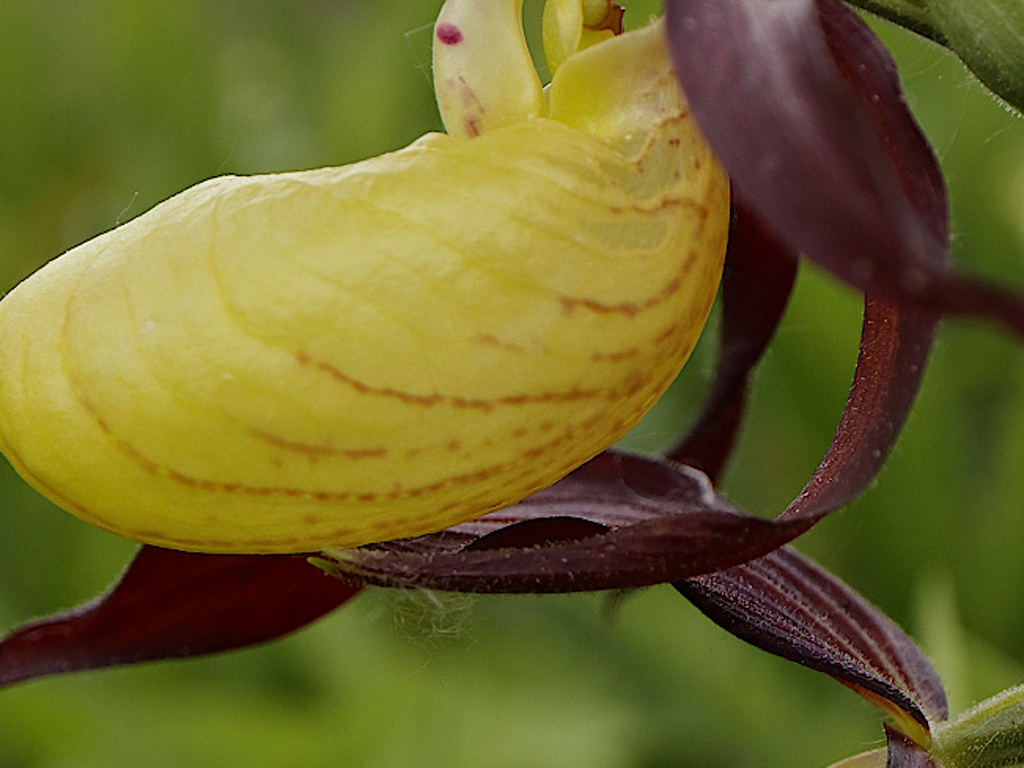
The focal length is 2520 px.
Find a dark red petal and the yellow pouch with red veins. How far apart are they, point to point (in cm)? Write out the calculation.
Dark red petal: at (891, 197), depth ~ 10.3 cm
Yellow pouch with red veins: at (386, 298), depth ~ 11.4 cm
Offset in the image plane ~ 2.1 cm
Depth offset = 11.4 - 10.3 = 1.1 cm
Straight-line distance = sqrt(offset in the image plane**2 + depth offset**2) = sqrt(2.1**2 + 1.1**2) = 2.4 cm
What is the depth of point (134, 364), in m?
0.114
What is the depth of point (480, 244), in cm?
11.6
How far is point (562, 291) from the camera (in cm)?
11.6
